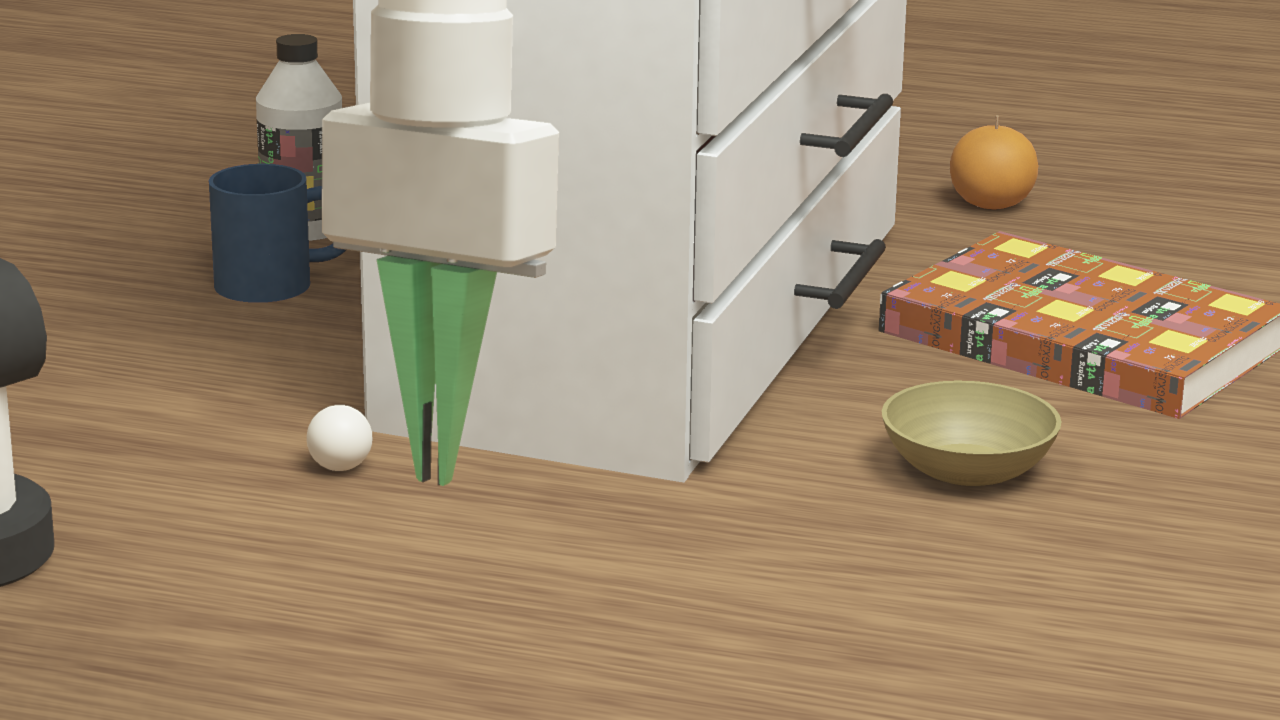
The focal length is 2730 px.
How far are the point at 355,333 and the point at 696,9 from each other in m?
0.432

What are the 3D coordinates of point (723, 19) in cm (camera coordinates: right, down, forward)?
(4.8, -19.4, 155.2)

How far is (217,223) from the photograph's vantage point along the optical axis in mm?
1900

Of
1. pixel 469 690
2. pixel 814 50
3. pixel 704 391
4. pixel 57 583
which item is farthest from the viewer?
pixel 814 50

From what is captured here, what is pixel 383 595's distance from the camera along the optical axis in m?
1.513

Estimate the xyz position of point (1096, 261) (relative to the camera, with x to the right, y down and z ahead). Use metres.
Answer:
(0.322, -0.070, 1.925)

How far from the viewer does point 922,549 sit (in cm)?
157.3

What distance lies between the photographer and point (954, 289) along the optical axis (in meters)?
1.872

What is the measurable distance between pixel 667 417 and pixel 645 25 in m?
0.242

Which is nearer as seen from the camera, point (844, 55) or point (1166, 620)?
point (1166, 620)

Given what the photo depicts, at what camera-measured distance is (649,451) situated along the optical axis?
165.1cm

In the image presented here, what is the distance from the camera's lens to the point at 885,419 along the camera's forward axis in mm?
1654

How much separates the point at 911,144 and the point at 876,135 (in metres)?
0.307

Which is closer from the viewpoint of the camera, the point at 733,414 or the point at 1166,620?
the point at 1166,620

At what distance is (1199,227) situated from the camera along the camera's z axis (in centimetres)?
207.6

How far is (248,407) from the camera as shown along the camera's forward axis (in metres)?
1.745

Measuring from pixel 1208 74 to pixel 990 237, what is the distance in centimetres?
56.6
